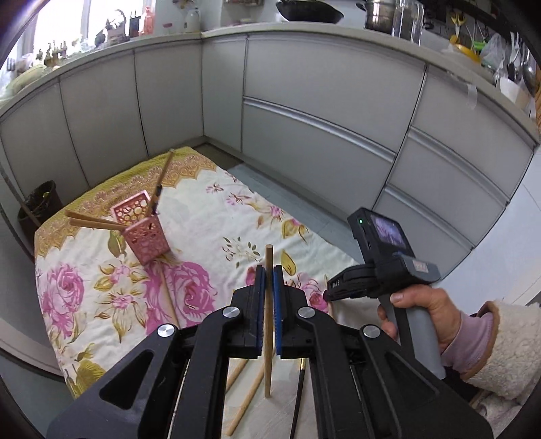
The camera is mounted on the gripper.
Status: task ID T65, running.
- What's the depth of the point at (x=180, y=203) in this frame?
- Approx. 454mm
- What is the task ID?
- The task ID is T65.
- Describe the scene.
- A table with a flowery cloth stands in a kitchen with grey cabinets, with chopsticks lying on it and others standing in a pink holder. A black gripper is at the bottom of the view, holding a chopstick upright. On the right, a person's hand grips a black handheld device.
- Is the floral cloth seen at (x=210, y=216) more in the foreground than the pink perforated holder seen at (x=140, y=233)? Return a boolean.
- False
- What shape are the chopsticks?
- Long, thin and straight
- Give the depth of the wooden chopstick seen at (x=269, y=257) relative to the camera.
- Approx. 132mm
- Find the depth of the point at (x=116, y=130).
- Approx. 781mm
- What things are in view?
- There are chopsticks, a pink perforated holder, a floral cloth, a hand holding a black device, grey cabinets and some cookware.
